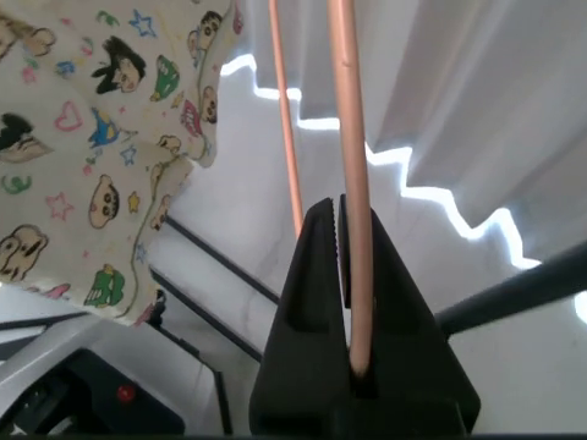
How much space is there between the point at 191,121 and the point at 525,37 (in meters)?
0.630

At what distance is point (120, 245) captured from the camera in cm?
42.6

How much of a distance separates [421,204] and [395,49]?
45.7cm

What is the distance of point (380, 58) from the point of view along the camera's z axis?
0.997 meters

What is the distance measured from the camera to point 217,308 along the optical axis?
3.557ft

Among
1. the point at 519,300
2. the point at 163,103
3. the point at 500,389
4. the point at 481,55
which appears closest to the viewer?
the point at 519,300

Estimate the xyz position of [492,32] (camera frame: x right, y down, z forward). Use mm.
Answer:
(371, -350, 721)

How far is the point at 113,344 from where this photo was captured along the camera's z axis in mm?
799

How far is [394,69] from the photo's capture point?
3.255ft

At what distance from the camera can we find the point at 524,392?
102.3 cm

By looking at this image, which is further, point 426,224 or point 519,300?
point 426,224

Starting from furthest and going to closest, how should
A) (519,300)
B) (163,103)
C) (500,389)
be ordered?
1. (500,389)
2. (163,103)
3. (519,300)

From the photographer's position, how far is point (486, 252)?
44.64 inches

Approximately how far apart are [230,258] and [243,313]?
0.161 meters

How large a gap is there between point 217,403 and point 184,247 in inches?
18.81

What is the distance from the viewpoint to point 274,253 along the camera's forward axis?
3.747ft

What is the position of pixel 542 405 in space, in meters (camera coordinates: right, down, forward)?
(0.656, 0.489, 1.013)

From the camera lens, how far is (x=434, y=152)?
3.529 feet

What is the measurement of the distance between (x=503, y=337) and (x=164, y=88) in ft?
3.528

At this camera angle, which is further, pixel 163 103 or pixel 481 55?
pixel 481 55

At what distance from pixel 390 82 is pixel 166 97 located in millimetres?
780

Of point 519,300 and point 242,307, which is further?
point 242,307

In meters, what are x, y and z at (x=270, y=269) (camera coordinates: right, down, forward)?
(-0.064, 0.140, 1.127)
